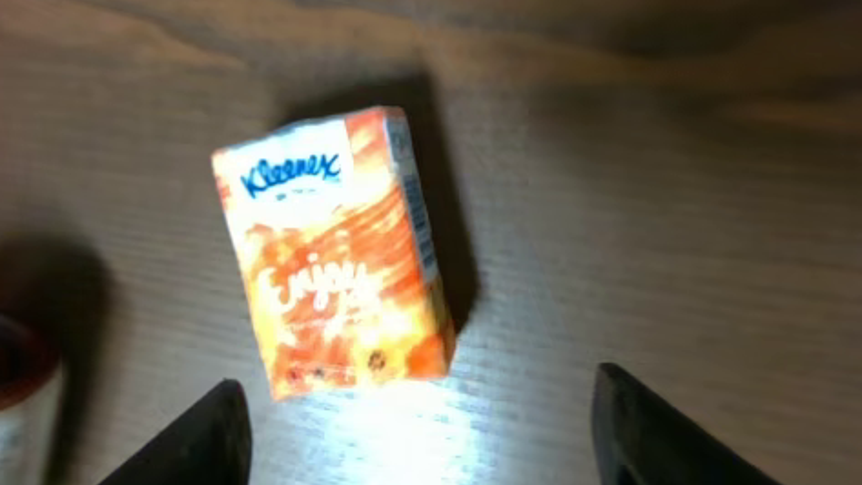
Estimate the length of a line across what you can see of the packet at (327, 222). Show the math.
True span ≈ 7.2 cm
Opposite edges: (305, 122), (363, 383)
Span in the image = √((363 - 305)² + (383 - 122)²) = 267 px
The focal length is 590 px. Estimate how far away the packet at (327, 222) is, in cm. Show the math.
Depth = focal length · true span / span in the image = 590 · 7.2 / 267 = 15.9 cm
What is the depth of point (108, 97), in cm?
20.3
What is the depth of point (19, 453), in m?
0.19
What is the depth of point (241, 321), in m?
0.20
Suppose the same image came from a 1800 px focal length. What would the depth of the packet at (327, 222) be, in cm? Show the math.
Depth = focal length · true span / span in the image = 1800 · 7.2 / 267 = 48.5 cm
